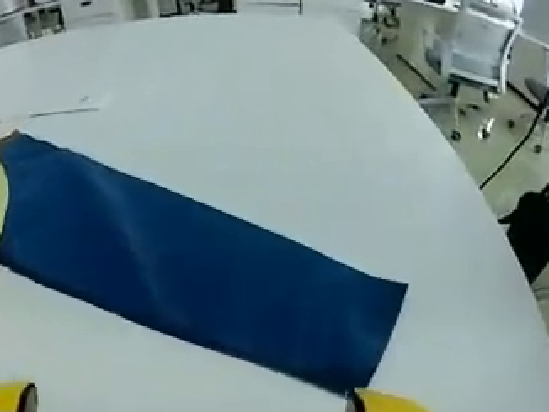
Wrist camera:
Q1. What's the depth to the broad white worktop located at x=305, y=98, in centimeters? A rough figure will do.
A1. 46 centimeters.

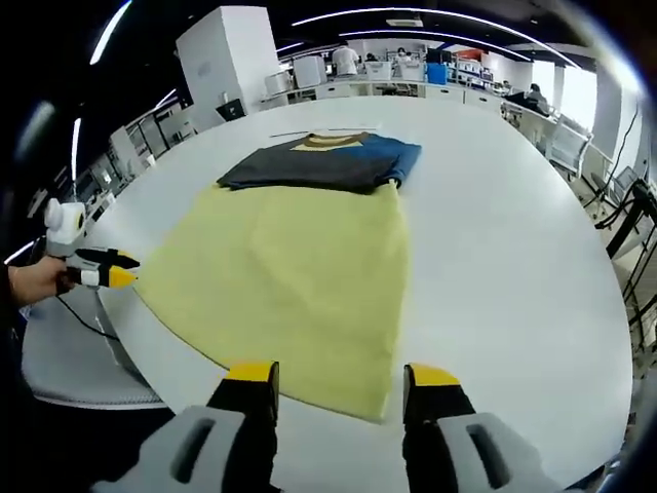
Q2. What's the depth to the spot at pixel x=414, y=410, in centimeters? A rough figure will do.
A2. 7 centimeters.

